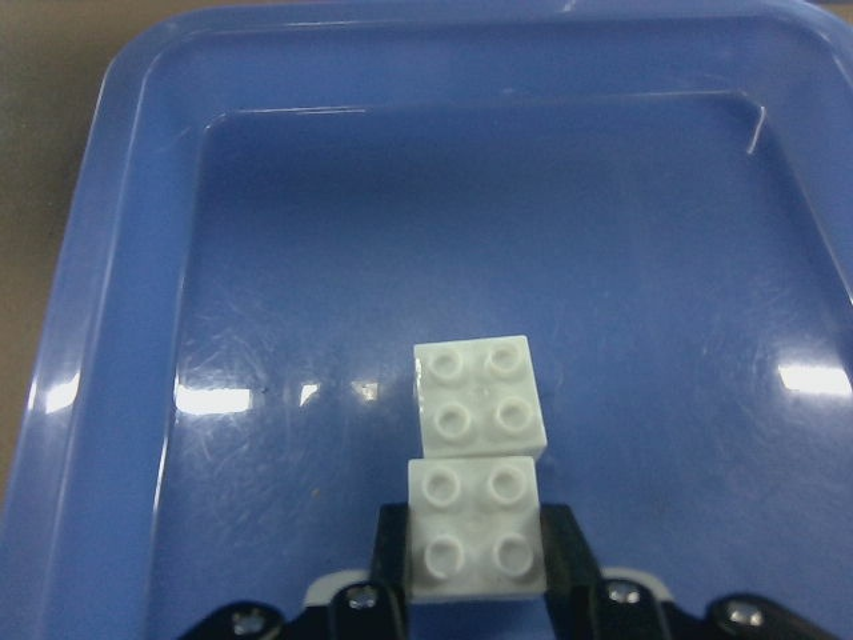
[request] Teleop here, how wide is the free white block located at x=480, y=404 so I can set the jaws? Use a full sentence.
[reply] The real-world width of the free white block located at x=480, y=404 is close to 3.2 cm.
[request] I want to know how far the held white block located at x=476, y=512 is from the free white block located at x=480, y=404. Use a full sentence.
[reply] A straight line from the held white block located at x=476, y=512 to the free white block located at x=480, y=404 would be 2.8 cm long.
